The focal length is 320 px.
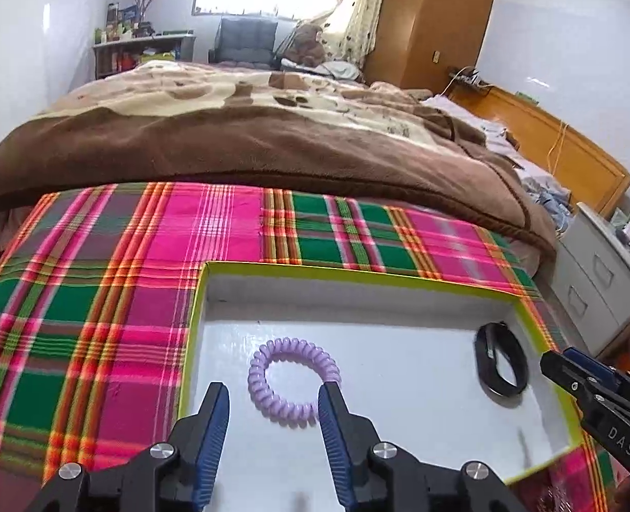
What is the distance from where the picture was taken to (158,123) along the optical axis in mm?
567

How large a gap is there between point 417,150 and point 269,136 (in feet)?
1.448

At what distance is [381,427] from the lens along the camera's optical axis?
0.530 ft

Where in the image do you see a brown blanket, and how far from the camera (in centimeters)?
[229,146], 59.3 centimeters

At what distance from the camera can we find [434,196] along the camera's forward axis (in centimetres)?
68.8

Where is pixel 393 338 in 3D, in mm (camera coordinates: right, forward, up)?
(57, 216, -58)

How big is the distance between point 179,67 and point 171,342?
1.546 meters

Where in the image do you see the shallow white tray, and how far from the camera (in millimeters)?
[382,305], 228 millimeters

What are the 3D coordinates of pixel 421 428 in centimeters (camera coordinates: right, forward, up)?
(7.0, 16.5, -10.3)

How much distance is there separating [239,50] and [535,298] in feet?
8.589

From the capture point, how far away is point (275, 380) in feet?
0.553

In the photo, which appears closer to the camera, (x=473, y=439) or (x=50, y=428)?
(x=50, y=428)

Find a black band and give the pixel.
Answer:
[502, 364]

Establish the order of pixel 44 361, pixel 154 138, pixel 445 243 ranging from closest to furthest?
pixel 44 361 < pixel 445 243 < pixel 154 138

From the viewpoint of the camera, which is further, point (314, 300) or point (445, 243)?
point (445, 243)

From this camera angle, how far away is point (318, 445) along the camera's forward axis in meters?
0.145

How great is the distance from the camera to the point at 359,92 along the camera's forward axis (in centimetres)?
122.6

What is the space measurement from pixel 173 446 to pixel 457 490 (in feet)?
0.258

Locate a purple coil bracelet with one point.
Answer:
(294, 382)

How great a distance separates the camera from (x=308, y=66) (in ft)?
7.252

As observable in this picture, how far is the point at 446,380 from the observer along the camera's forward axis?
198 millimetres
